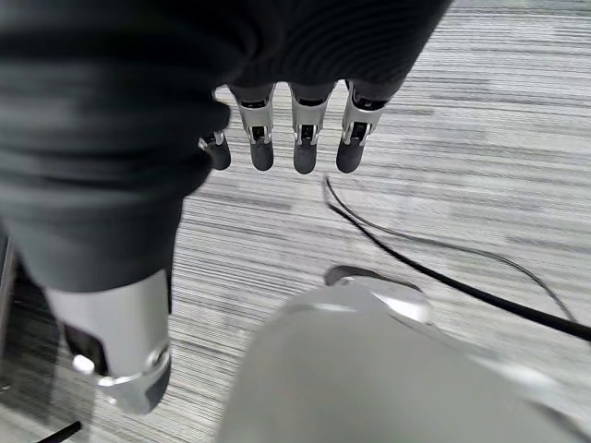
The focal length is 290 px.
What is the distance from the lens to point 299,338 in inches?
9.28

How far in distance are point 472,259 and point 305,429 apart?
51.1 centimetres

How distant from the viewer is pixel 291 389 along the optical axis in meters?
0.199

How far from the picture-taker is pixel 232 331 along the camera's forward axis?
0.669 meters

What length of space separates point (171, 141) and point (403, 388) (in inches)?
8.00

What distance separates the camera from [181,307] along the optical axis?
2.334 ft

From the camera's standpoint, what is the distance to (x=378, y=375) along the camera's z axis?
19.7 cm

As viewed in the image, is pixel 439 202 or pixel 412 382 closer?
pixel 412 382

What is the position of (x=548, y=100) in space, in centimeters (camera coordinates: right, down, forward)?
(49.3, -25.1, 53.3)

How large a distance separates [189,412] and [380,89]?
0.788 m

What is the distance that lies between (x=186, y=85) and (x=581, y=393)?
751 millimetres

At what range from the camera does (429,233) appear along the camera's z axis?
56.9 centimetres

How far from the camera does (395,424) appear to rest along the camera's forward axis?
0.171 m

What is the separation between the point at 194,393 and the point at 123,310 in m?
0.730

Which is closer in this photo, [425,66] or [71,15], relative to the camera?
[71,15]

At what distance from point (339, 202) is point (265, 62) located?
1.817 feet

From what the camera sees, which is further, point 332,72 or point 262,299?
point 262,299

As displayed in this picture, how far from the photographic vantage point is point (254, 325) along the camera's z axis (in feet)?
2.139

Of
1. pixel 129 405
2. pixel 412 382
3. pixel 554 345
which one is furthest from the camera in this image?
pixel 554 345

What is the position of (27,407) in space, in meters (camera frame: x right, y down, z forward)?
(-0.720, 0.488, 0.813)

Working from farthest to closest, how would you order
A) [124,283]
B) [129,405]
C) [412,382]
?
1. [412,382]
2. [129,405]
3. [124,283]

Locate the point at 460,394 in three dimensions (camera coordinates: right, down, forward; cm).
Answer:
(12.1, 10.8, 19.7)

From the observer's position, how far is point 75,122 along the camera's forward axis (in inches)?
2.06
